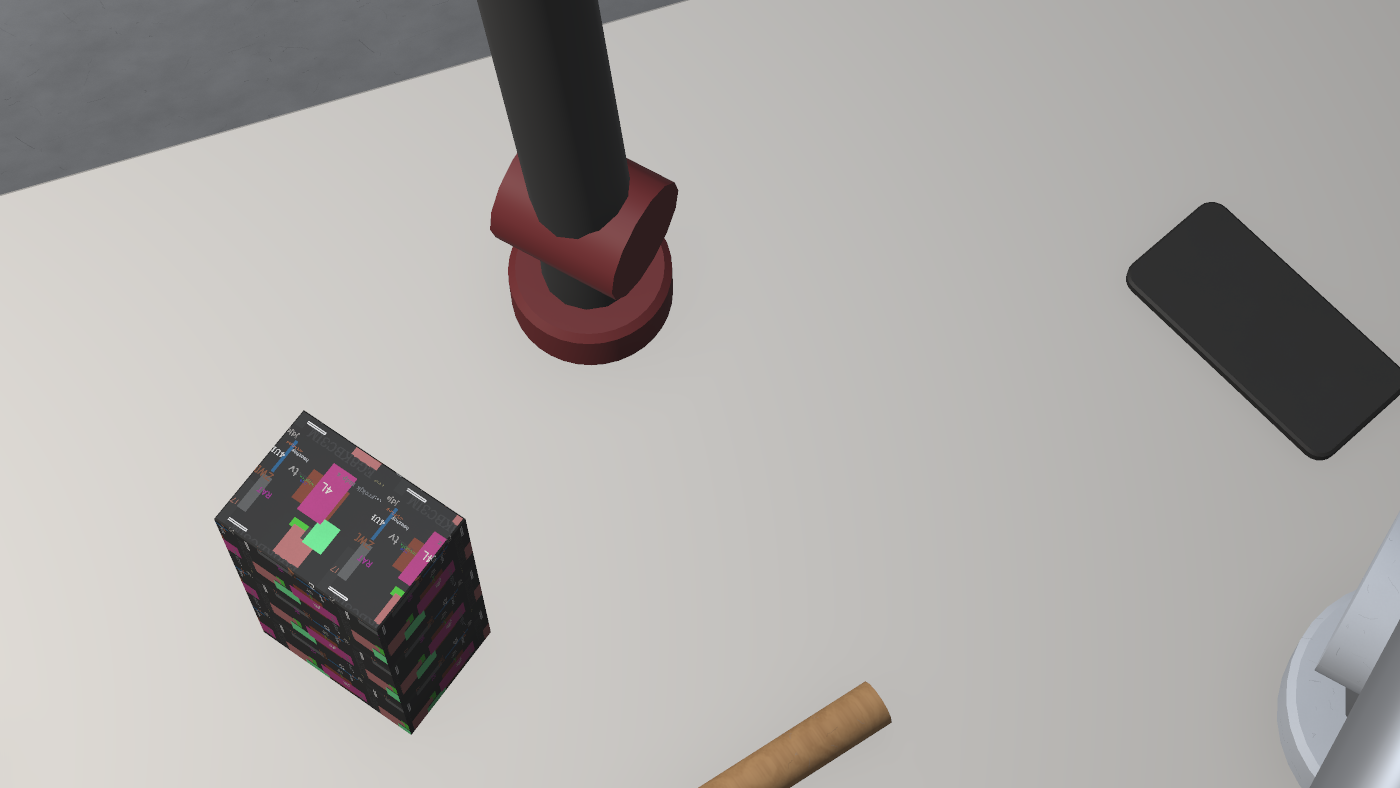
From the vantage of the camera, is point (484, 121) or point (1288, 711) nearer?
point (1288, 711)

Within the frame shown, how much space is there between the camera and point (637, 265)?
1.496 meters

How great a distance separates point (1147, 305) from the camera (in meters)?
1.579

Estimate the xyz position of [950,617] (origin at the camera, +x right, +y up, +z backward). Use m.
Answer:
(0.128, -0.114, -1.512)

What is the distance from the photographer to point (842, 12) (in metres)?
1.655

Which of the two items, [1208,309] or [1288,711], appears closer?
[1288,711]

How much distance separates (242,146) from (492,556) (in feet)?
0.920

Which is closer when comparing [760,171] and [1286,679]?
[1286,679]

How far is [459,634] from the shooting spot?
1.462 meters

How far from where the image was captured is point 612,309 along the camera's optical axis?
154.4 cm

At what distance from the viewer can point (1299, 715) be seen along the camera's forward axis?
145.4 cm

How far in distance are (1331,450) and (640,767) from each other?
39.6 centimetres

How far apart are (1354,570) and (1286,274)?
167mm

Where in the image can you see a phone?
(1265, 330)

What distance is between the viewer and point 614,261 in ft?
4.794

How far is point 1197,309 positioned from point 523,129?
414 millimetres

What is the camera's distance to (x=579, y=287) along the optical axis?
152.1 cm

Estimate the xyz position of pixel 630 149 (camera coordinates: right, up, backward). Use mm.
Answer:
(-38, 134, -1621)
